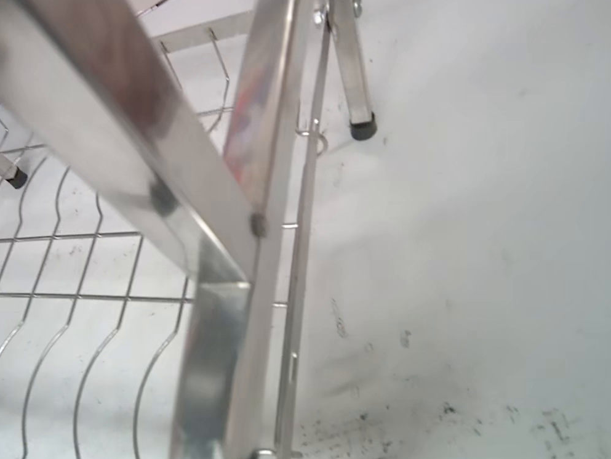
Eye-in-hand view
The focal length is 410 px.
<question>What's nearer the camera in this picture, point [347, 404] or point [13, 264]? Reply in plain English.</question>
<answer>point [347, 404]</answer>
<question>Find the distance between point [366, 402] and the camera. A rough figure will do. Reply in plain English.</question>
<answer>205mm.</answer>
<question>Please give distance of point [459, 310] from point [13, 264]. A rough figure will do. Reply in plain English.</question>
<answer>Around 312mm.</answer>
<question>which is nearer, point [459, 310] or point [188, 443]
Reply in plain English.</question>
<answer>Pretty sure it's point [188, 443].</answer>
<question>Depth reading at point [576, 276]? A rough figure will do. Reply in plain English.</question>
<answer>Point [576, 276] sits about 214mm away.</answer>
